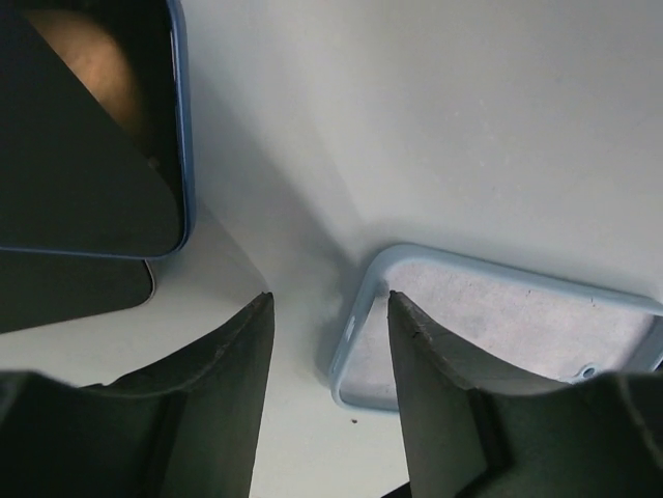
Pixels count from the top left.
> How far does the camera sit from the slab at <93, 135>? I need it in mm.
About 98 mm.
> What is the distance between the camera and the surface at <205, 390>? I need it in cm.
About 7.0 cm.
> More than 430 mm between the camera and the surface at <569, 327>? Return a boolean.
False
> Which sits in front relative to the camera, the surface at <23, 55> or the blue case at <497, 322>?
The surface at <23, 55>.
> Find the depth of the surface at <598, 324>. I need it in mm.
About 188 mm.
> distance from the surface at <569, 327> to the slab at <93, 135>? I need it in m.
About 0.199 m.
